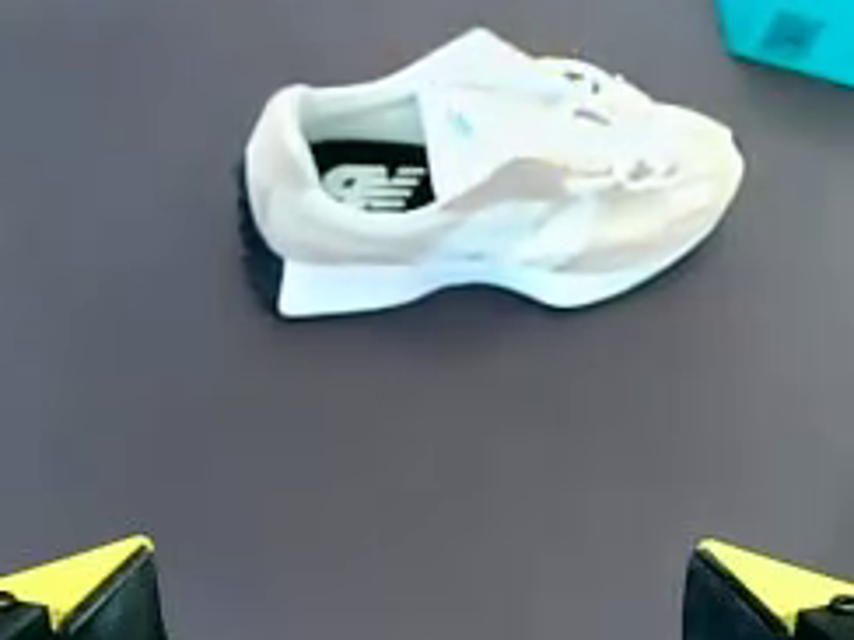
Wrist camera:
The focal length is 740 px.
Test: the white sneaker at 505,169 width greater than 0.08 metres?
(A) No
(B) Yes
(B) Yes
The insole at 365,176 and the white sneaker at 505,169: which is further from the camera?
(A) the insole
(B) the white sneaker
(A) the insole
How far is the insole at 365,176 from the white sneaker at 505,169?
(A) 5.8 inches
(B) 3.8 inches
(B) 3.8 inches
